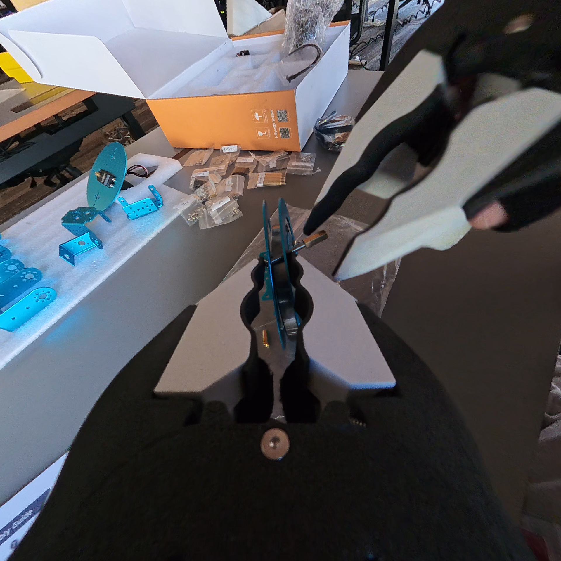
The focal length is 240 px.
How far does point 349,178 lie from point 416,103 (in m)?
0.04

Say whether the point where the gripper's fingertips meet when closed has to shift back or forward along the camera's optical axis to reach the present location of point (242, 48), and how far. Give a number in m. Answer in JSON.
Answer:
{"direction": "forward", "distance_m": 0.417}

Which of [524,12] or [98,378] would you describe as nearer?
[524,12]

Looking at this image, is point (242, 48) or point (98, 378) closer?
point (98, 378)

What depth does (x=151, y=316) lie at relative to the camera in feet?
0.88

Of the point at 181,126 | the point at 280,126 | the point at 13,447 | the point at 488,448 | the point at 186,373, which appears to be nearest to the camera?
the point at 186,373

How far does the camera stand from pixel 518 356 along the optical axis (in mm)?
189

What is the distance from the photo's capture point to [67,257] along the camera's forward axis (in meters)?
0.33

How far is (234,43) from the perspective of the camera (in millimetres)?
570

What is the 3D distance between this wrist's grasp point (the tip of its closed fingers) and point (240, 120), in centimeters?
34.6

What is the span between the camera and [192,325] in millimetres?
85

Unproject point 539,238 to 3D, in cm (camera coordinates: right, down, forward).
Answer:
(26.5, -4.3, 24.0)

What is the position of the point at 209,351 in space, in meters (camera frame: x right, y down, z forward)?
(-0.022, 0.023, 0.075)

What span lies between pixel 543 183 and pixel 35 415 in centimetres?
39.7

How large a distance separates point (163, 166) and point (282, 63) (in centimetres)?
30.3

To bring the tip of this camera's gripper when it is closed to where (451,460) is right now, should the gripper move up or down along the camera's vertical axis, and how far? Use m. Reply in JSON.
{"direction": "down", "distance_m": 0.053}

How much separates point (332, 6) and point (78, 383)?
714 mm

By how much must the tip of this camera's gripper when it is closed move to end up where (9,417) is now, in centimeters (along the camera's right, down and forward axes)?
(-26.7, 14.9, 7.9)

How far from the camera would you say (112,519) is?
0.04 m

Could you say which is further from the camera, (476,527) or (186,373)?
(186,373)

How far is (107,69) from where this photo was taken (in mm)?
404

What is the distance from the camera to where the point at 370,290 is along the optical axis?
240 mm

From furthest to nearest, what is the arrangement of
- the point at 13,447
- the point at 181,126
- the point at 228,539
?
the point at 181,126 → the point at 13,447 → the point at 228,539

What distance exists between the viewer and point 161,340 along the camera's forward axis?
0.259 feet

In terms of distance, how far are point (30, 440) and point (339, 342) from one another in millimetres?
312

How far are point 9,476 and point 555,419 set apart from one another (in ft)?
1.43

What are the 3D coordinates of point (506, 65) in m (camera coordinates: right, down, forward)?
(0.089, -0.085, 0.093)
